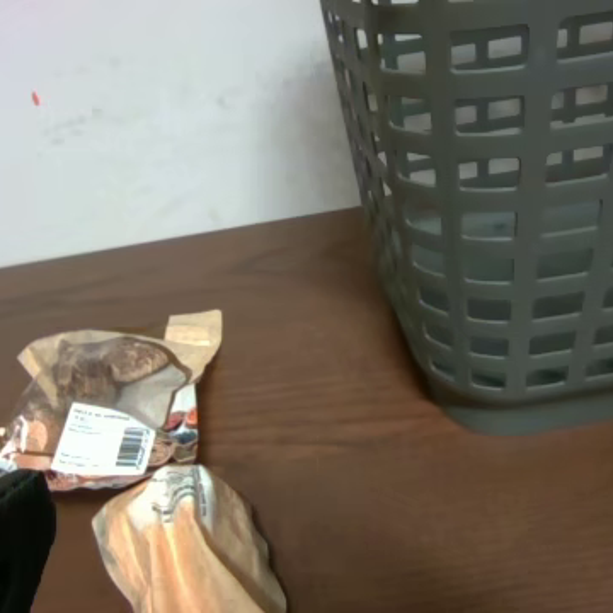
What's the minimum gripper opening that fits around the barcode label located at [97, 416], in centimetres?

4.9 centimetres

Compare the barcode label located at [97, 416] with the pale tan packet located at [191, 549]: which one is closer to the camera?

the pale tan packet

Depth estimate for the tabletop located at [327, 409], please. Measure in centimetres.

35.6 centimetres

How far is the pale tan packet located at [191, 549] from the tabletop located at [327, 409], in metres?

0.154 metres

